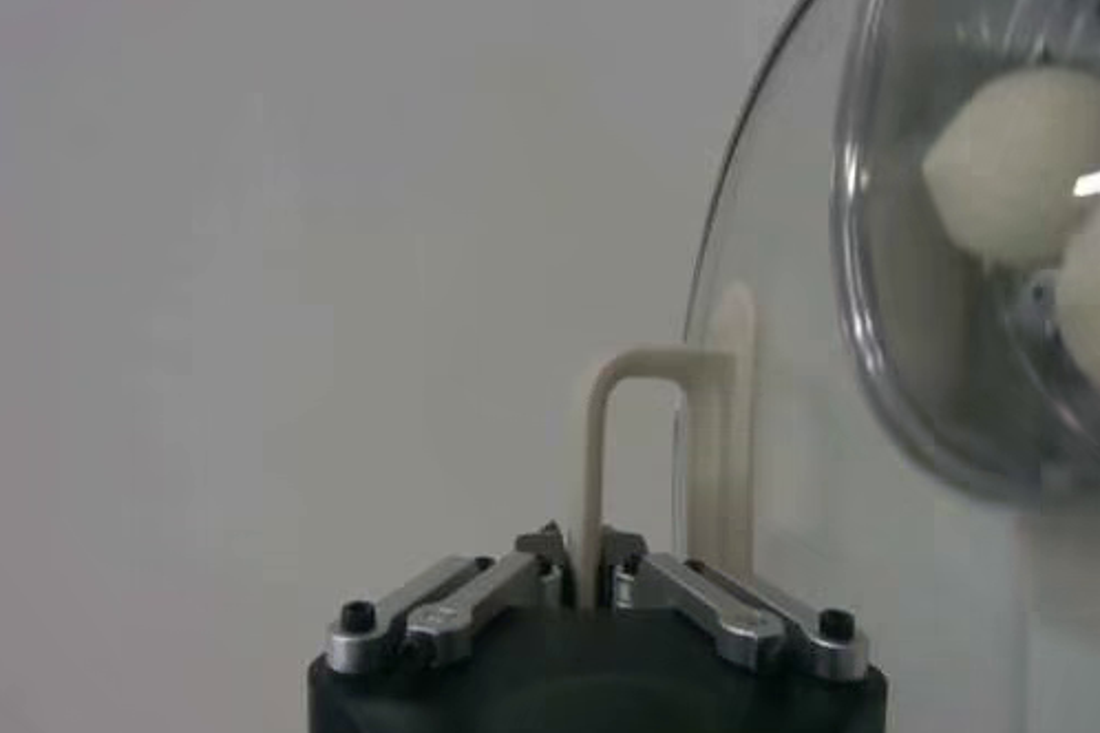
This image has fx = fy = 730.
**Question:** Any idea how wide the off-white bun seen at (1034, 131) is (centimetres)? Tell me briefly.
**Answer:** Around 5.3 centimetres across.

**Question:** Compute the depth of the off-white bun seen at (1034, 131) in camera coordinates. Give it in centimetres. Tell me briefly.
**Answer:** It's 27.6 centimetres away.

